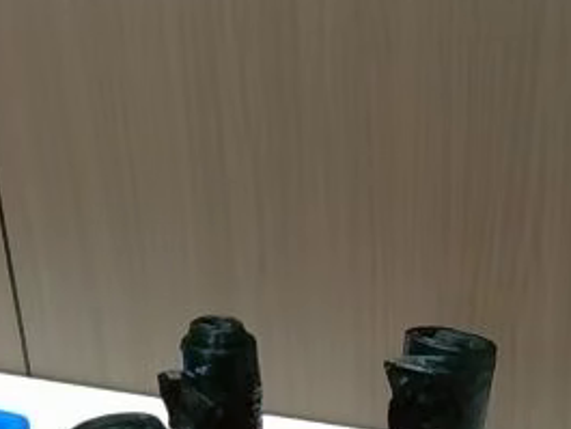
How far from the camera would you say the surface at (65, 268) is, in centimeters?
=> 73.0cm
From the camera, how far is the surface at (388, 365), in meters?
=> 0.406m
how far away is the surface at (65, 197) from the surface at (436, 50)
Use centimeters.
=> 32.6cm
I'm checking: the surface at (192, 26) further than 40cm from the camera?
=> yep
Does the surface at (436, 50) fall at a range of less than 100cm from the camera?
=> yep
